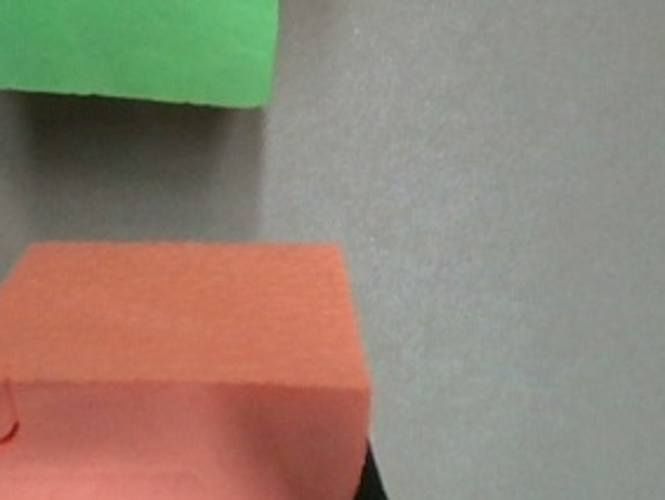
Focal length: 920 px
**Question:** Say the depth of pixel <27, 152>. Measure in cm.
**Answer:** 23.3 centimeters or so.

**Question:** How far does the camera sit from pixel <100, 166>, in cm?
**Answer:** Approximately 23.6 centimeters.

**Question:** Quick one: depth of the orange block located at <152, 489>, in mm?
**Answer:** The camera is 127 millimeters from the orange block located at <152, 489>.

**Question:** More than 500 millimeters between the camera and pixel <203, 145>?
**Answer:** No

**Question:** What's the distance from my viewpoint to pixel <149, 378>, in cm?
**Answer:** It's roughly 12.2 centimeters from the lens.

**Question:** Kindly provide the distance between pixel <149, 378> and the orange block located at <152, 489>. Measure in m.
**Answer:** Around 0.016 meters.

